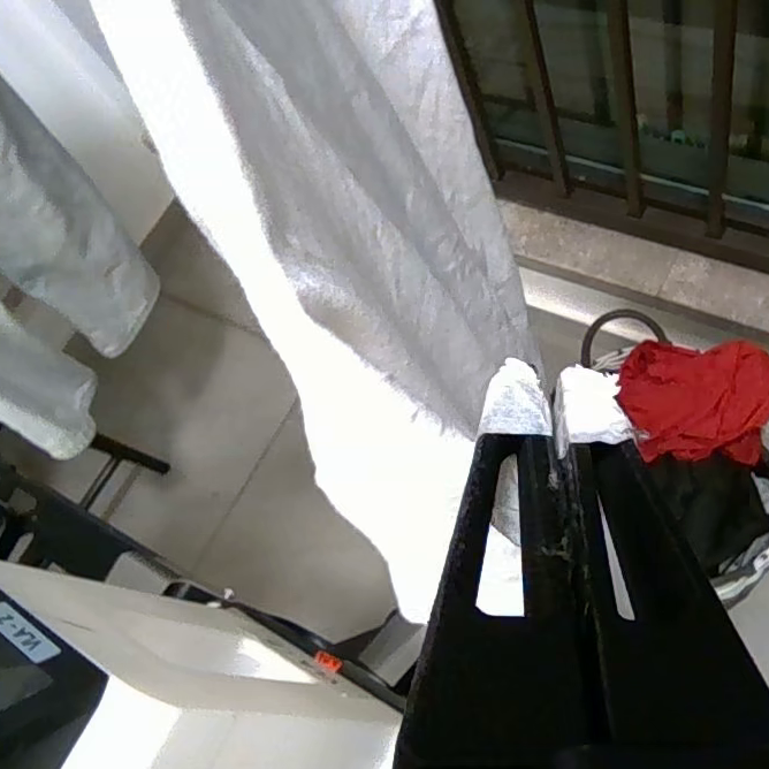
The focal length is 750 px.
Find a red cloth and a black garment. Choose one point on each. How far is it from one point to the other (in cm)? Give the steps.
Red cloth: at (699, 395), depth ≈ 93.9 cm
Black garment: at (709, 493), depth ≈ 94.1 cm
Gap in the image plane ≈ 12.3 cm
Depth gap = 94.1 − 93.9 = 0.2 cm
Distance = √(gap in the image plane² + depth gap²) = √(12.3² + 0.2²) = 12.3 cm
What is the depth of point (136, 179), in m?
1.638
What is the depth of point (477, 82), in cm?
106.0
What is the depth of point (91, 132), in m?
1.547
